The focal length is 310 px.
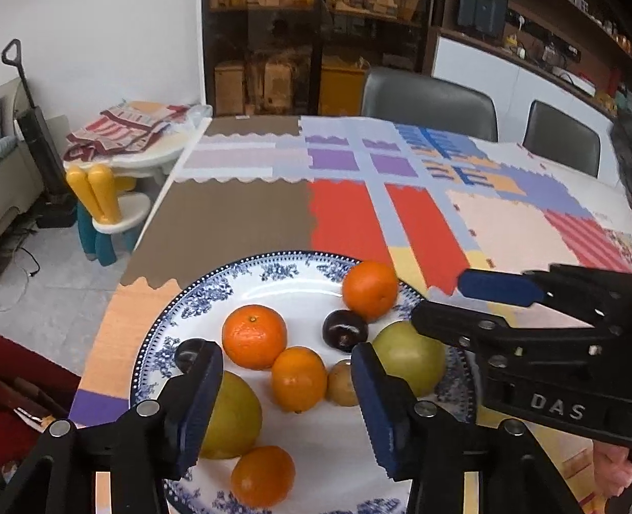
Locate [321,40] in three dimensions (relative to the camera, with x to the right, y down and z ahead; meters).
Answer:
(0.037, -0.778, 0.935)

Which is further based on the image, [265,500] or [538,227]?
[538,227]

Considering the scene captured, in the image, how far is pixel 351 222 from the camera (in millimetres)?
315

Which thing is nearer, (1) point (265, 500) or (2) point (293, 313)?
(1) point (265, 500)

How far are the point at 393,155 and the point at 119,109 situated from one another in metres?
1.314

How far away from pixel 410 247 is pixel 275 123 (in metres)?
0.354

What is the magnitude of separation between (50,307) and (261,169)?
1246mm

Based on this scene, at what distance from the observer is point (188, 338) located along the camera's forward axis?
189 mm

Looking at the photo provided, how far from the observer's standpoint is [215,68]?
1020 millimetres

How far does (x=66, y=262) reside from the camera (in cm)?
115.7

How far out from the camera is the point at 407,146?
0.495m

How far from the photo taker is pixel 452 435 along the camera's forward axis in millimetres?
65

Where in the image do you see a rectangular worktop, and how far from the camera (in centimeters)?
[239,209], 31.5 centimeters

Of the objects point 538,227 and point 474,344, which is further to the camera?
point 538,227

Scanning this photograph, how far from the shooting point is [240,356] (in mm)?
168

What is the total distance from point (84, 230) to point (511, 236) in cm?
143.0

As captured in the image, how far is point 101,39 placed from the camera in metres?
0.964

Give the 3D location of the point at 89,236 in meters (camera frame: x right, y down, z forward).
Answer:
(-0.970, -0.102, 1.096)
